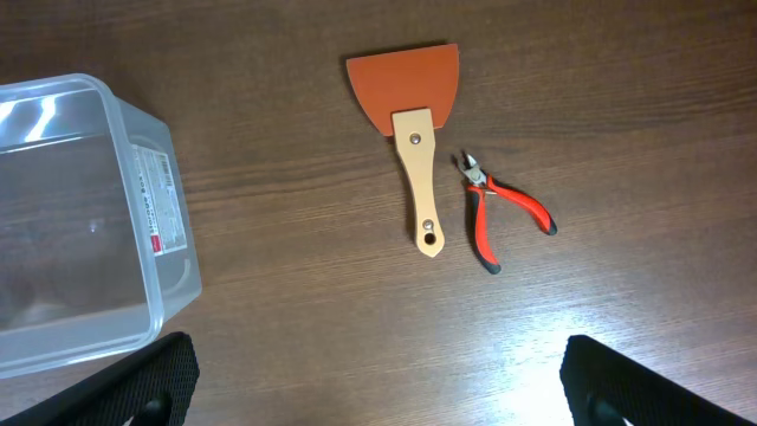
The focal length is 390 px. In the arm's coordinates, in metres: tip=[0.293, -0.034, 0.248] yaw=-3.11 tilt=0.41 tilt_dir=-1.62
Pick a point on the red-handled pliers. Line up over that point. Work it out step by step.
Red-handled pliers: at (485, 184)
Spot straight below the gripper: (366, 245)
Offset right in the picture ≈ 0.107 m
Offset up in the picture ≈ 0.057 m
Picture right, in the arm's axes = (cos(yaw), sin(yaw)) = (cos(-3.11), sin(-3.11)) = (-1.000, -0.032)
Picture up, in the arm's axes = (-sin(yaw), cos(yaw)) = (0.032, -1.000)
Move = offset right × picture right + offset up × picture up = 0.107 × (-1.000, -0.032) + 0.057 × (0.032, -1.000) = (-0.105, -0.060) m
Goal = tip + move = (0.293, -0.034) + (-0.105, -0.060) = (0.188, -0.094) m
Length of the move = √((-0.105)² + (-0.060)²) = 0.121 m
Lined up already (within 0.02 m)? 0.121 ≥ 0.02, so no
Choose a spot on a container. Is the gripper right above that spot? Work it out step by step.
Container: at (101, 271)
Spot straight below the gripper: (366, 245)
Offset right in the picture ≈ -0.244 m
Offset up in the picture ≈ -0.025 m
Picture right, in the arm's axes = (cos(yaw), sin(yaw)) = (cos(-3.11), sin(-3.11)) = (-1.000, -0.032)
Picture up, in the arm's axes = (-sin(yaw), cos(yaw)) = (0.032, -1.000)
Move = offset right × picture right + offset up × picture up = -0.244 × (-1.000, -0.032) + (-0.025) × (0.032, -1.000) = (0.243, 0.033) m
Goal = tip + move = (0.293, -0.034) + (0.243, 0.033) = (0.536, -0.001) m
Length of the move = √(0.243² + 0.033²) = 0.245 m
Lined up (within 0.02 m)? 0.245 ≥ 0.02, so no
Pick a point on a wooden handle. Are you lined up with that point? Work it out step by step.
Wooden handle: at (414, 124)
Spot straight below the gripper: (366, 245)
Offset right in the picture ≈ 0.041 m
Offset up in the picture ≈ 0.108 m
Picture right, in the arm's axes = (cos(yaw), sin(yaw)) = (cos(-3.11), sin(-3.11)) = (-1.000, -0.032)
Picture up, in the arm's axes = (-sin(yaw), cos(yaw)) = (0.032, -1.000)
Move = offset right × picture right + offset up × picture up = 0.041 × (-1.000, -0.032) + 0.108 × (0.032, -1.000) = (-0.038, -0.109) m
Goal = tip + move = (0.293, -0.034) + (-0.038, -0.109) = (0.255, -0.143) m
Length of the move = √((-0.038)² + (-0.109)²) = 0.115 m
Lined up (within 0.02 m)? 0.115 ≥ 0.02, so no
